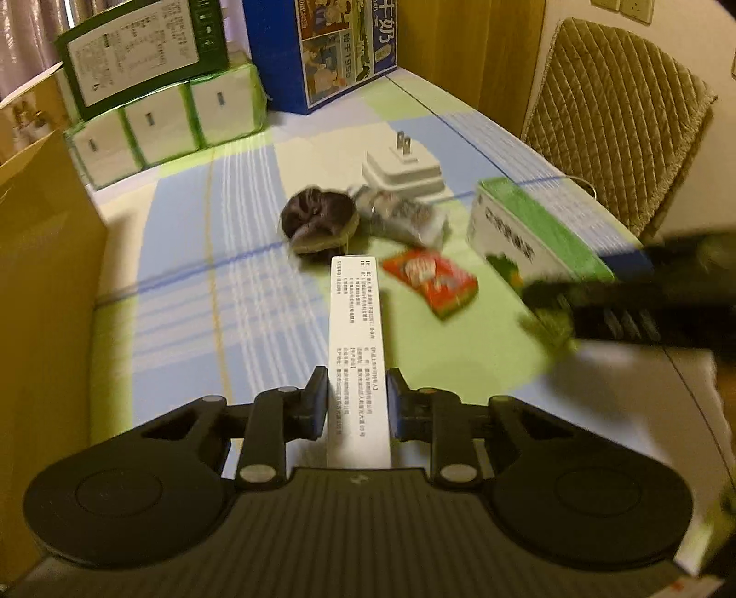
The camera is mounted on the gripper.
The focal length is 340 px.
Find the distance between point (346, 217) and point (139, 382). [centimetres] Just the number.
18.3
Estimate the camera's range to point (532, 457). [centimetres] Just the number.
6.0
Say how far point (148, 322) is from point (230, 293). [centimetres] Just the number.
6.9
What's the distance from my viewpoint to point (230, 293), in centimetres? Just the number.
23.8
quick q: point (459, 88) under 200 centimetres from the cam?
Yep
